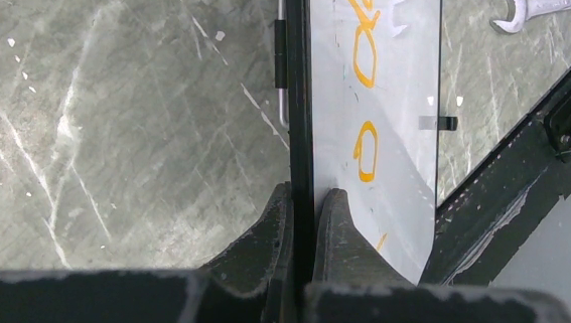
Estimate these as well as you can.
Work out how far the surface at [305, 88] is from the camera's viewpoint.
Answer: 123 mm
For this image, determine the depth of the surface at [118, 137].
Answer: 308 mm
I want to know how far the surface at [349, 71] is from the camera.
Answer: 158 mm
